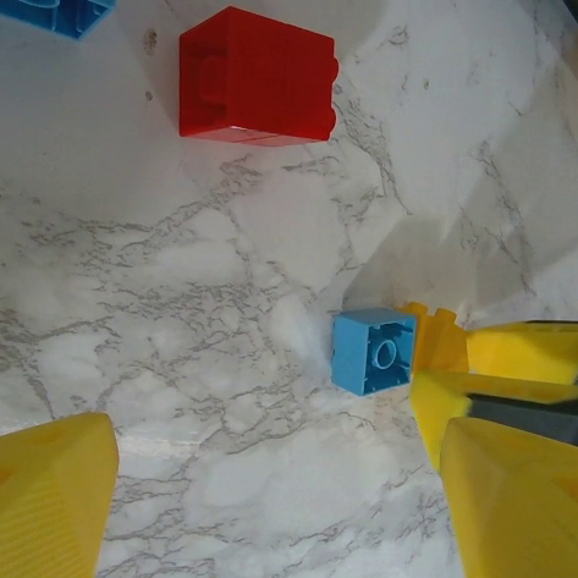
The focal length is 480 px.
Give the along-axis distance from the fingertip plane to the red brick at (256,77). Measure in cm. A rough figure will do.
8 centimetres.

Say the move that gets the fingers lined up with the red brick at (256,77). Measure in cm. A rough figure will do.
1 centimetre to the left, 6 centimetres up.

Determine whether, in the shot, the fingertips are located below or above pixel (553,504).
The fingertips appear above pixel (553,504) in the shot.

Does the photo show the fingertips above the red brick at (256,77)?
No.

